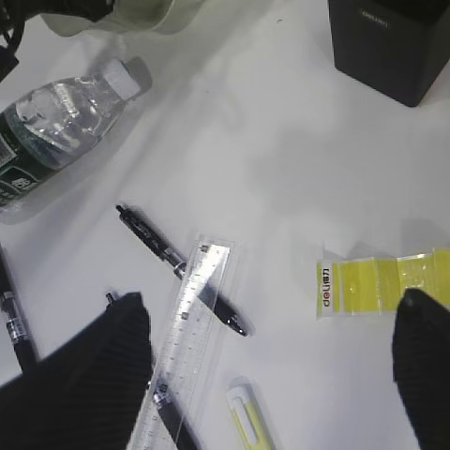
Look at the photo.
If the robot visits the yellow packet at (397, 284) first and then the ruler at (182, 328), which way does it travel between them, right or left?
A: left
B: right
A
When laying out callouts, which side of the ruler at (182, 328), left or right, is nearer the gripper?
A: right
B: left
A
To hold on to the part of the pen holder at (397, 42) with a single half-width crop, which side should I cut away, right or left?
A: right
B: left
B
